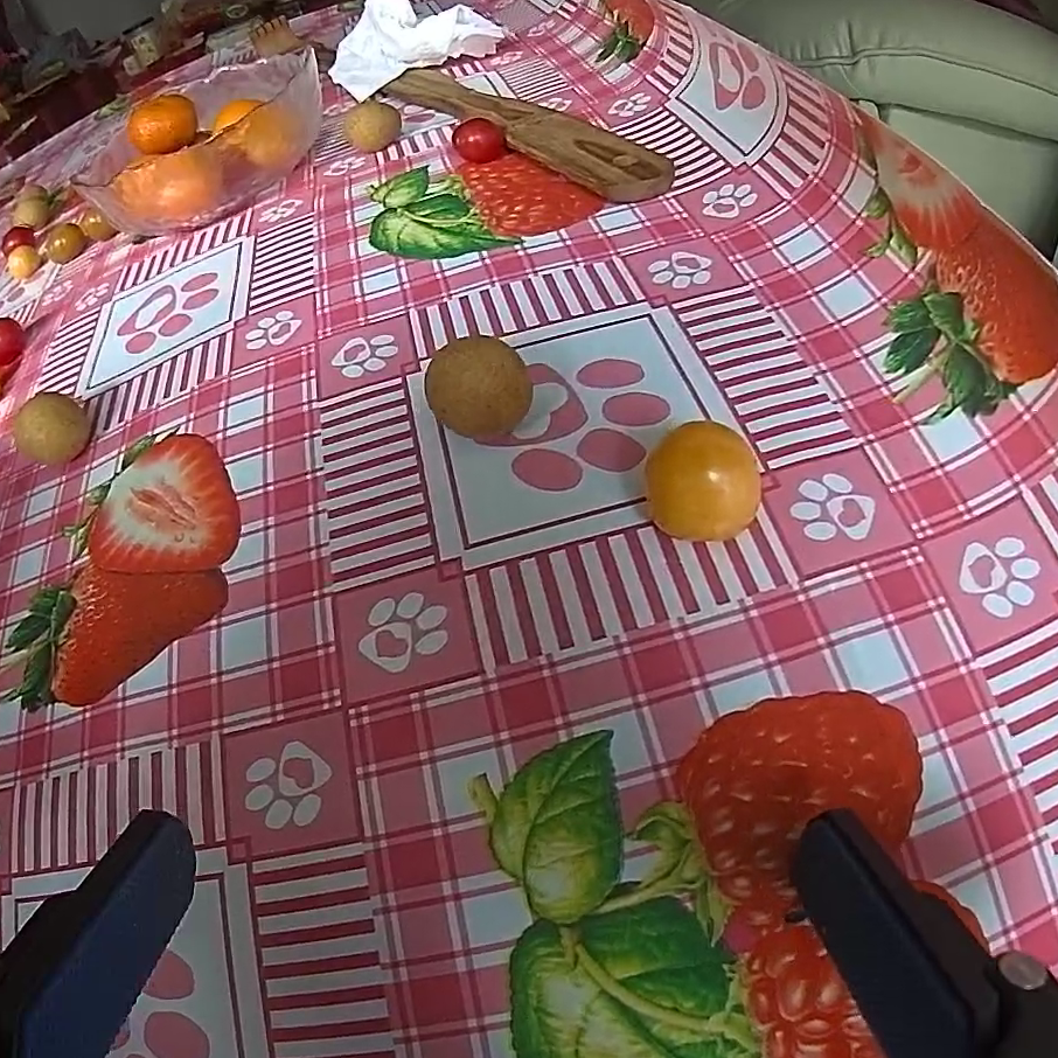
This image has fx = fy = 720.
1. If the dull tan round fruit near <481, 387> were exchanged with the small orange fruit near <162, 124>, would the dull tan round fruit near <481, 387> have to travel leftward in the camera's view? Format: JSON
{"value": "yes"}
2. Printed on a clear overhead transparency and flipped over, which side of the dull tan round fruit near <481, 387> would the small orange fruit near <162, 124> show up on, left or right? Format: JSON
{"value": "right"}
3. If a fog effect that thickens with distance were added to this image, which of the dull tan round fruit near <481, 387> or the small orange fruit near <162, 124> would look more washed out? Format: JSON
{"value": "the small orange fruit"}
